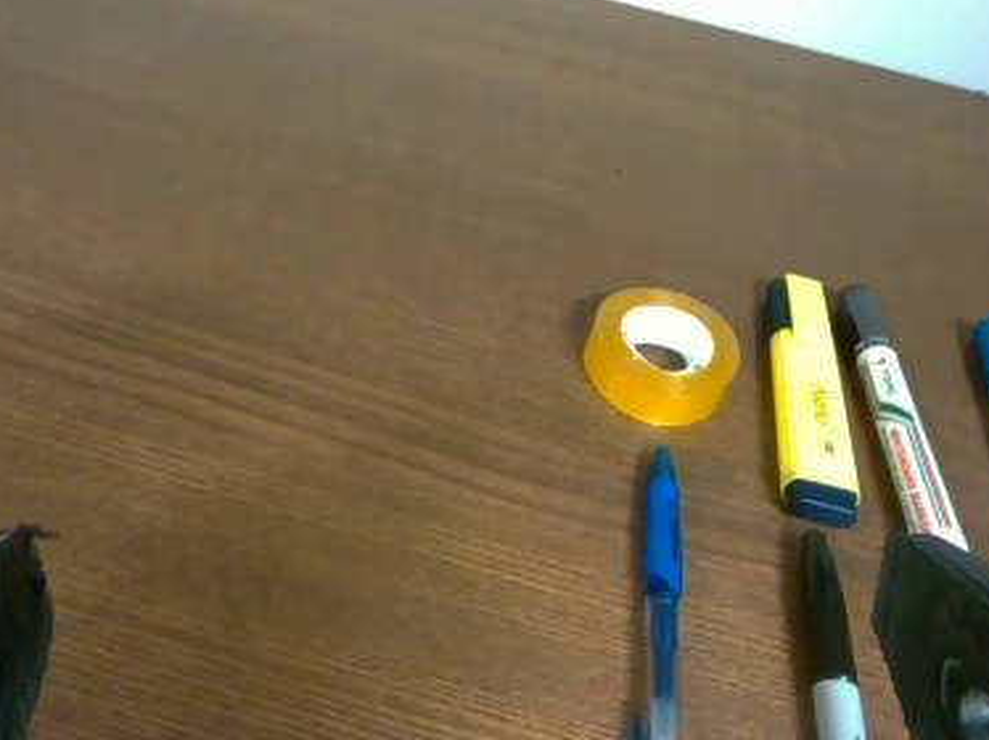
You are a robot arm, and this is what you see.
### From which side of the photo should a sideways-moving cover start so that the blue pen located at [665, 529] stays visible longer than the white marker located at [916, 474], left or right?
right

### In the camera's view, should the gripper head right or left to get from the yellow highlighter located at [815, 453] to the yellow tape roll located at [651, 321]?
left

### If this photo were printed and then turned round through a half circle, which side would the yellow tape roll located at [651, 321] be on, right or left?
left

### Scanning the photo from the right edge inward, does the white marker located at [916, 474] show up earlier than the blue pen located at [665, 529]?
yes

